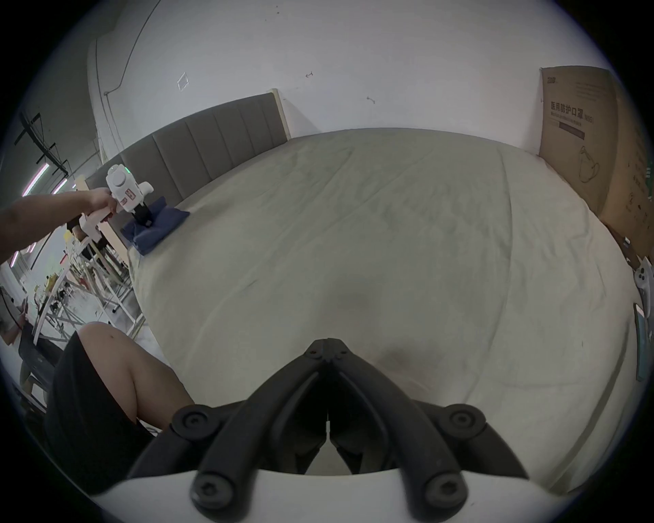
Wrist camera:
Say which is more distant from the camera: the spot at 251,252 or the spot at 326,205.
the spot at 326,205
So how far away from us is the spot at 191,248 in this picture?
321 millimeters
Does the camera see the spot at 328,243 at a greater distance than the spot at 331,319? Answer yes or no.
yes
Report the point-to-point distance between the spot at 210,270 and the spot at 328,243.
179 millimeters
